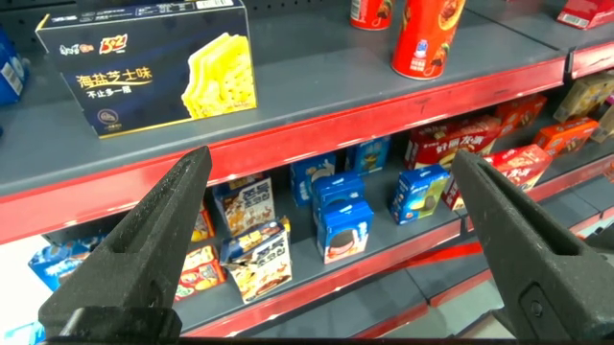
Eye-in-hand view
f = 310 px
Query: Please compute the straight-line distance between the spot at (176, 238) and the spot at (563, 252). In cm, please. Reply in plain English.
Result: About 10.6 centimeters, straight-line.
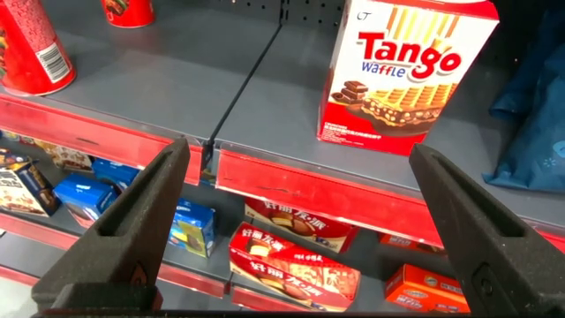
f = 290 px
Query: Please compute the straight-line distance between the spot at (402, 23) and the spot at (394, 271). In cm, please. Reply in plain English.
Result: About 57.8 centimeters, straight-line.
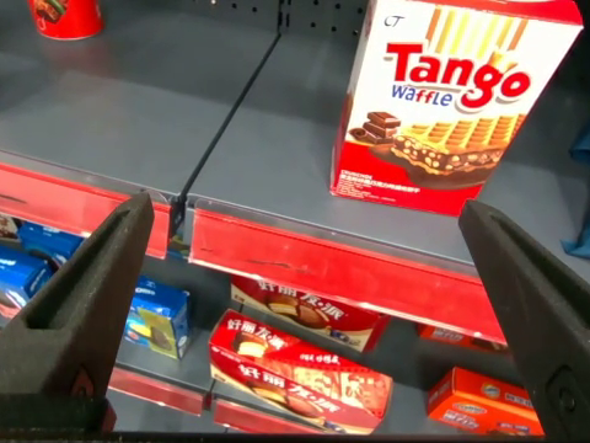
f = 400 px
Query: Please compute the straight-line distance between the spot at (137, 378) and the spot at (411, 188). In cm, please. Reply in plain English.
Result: About 52.4 centimeters, straight-line.
